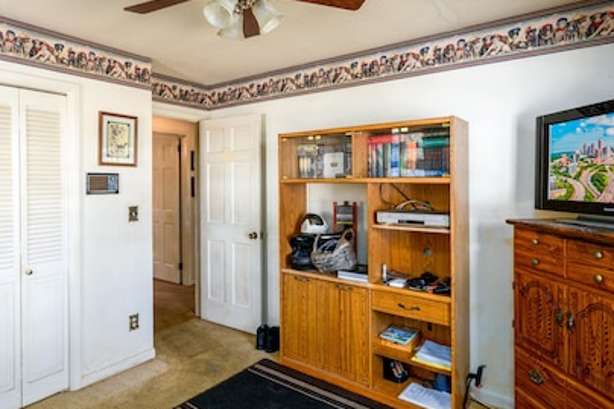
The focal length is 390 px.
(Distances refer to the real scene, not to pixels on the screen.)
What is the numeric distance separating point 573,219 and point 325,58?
206 cm

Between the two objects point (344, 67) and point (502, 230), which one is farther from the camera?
point (344, 67)

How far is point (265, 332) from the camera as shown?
3.52 m

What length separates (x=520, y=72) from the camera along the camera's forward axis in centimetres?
270

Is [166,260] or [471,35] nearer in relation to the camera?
[471,35]

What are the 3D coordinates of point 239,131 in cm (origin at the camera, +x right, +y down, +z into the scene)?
(-69, -72, 378)

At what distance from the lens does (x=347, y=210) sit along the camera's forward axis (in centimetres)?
333

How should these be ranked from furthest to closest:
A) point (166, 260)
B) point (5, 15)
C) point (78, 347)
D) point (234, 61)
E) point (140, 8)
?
point (166, 260) > point (234, 61) > point (78, 347) > point (5, 15) > point (140, 8)

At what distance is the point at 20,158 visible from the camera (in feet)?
7.73

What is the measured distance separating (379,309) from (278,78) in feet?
7.21

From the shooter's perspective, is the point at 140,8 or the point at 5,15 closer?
the point at 140,8

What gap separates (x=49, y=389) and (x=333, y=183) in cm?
257

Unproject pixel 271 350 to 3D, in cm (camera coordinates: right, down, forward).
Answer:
(-35, 127, 352)

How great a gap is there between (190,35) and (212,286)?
2523 mm

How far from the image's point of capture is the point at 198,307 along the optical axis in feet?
14.0

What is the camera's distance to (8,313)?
235cm

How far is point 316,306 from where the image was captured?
123 inches

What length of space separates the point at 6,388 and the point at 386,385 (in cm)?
255

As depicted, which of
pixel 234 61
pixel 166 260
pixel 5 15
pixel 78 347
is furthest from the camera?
pixel 166 260

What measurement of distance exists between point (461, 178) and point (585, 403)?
4.16 feet

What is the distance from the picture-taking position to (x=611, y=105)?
83.5 inches

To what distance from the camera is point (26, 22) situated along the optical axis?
2.27 metres

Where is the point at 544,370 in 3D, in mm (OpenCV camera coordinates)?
(1193, 848, 2314)
